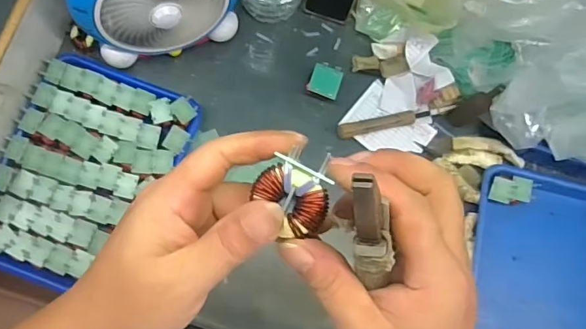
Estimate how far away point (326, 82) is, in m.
0.739
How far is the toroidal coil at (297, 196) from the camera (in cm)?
25.3
